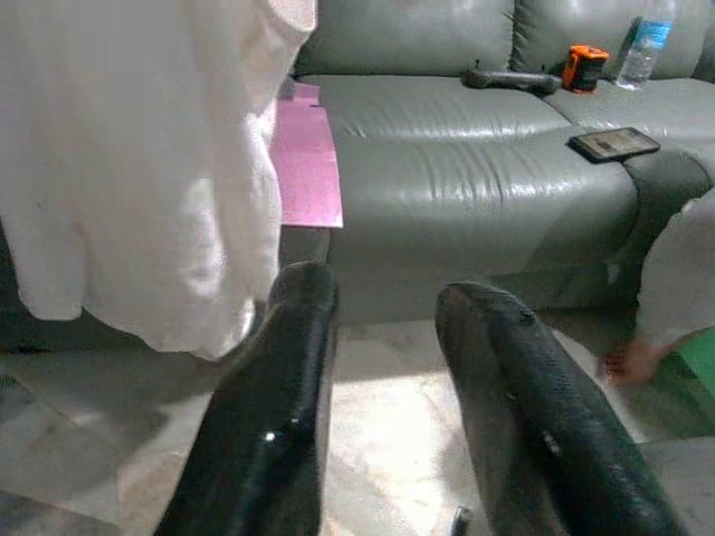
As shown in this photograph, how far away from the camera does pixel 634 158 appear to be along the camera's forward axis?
32.57 inches

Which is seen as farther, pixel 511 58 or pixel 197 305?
pixel 511 58

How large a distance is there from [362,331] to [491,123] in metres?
0.496

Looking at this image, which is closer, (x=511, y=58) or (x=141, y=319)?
(x=141, y=319)

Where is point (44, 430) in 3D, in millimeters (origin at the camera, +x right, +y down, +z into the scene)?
(-543, 285, 779)

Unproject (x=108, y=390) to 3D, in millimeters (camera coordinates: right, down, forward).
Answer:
(-461, 230, 832)

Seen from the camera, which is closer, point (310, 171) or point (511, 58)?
point (310, 171)

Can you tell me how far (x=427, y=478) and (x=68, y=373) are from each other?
686 millimetres

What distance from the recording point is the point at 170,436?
789 millimetres

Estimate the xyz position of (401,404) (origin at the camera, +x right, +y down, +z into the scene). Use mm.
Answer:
(81, 267, 869)

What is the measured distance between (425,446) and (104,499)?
0.533 meters

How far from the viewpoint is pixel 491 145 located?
2.642 feet

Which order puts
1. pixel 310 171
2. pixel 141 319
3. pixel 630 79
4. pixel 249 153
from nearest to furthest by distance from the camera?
pixel 249 153 → pixel 141 319 → pixel 310 171 → pixel 630 79

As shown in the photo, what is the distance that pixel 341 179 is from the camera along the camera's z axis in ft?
2.232

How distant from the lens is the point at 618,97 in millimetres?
1112

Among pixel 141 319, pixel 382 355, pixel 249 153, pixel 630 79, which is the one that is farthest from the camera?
pixel 630 79

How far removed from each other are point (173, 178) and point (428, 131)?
0.544 metres

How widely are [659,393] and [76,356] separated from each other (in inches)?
46.38

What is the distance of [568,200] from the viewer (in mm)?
774

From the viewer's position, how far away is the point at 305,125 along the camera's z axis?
0.771 m

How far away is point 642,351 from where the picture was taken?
912mm

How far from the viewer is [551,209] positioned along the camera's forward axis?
76.9cm

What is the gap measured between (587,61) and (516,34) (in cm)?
17.5
